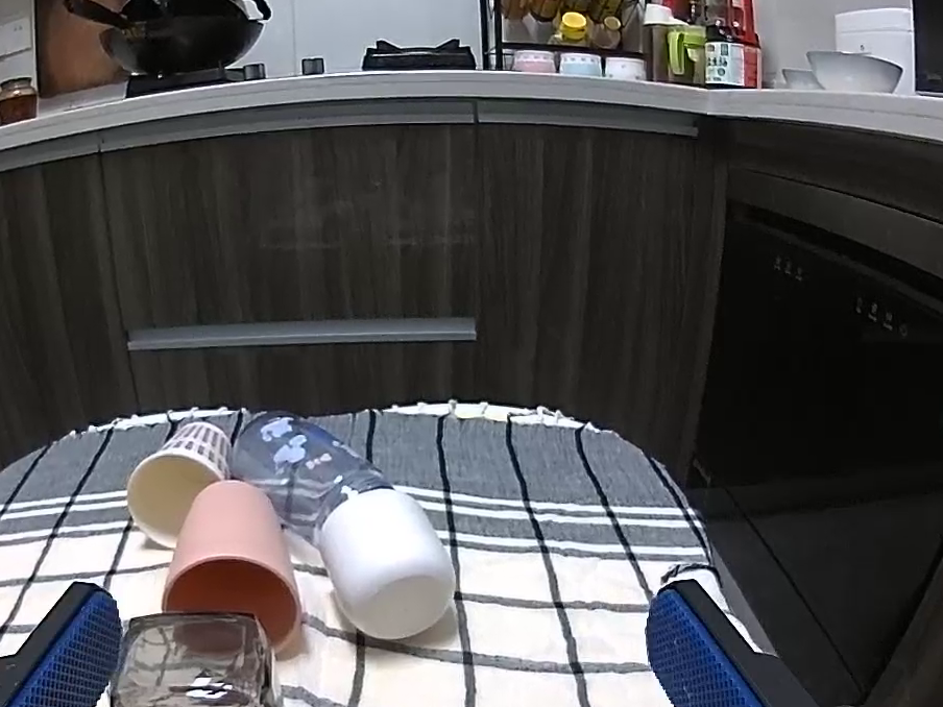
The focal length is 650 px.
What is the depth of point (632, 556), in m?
0.40
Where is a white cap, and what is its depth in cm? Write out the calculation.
Position in the image: (362, 533)
Edge pixels: (361, 493), (414, 636)
Size in pixels = √((414 - 361)² + (636 - 493)²) = 153 px
Actual size ≈ 8.6 cm
Distance from the camera = focal length · actual size / size in pixels = 650 · 8.6 / 153 = 36.5 cm
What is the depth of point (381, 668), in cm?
33.2
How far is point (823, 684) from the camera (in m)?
0.62
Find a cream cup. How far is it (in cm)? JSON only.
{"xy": [174, 486], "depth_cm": 42.1}
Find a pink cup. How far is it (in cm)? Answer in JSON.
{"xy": [232, 559], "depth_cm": 31.0}
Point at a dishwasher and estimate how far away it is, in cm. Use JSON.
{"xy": [854, 356], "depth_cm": 59.0}
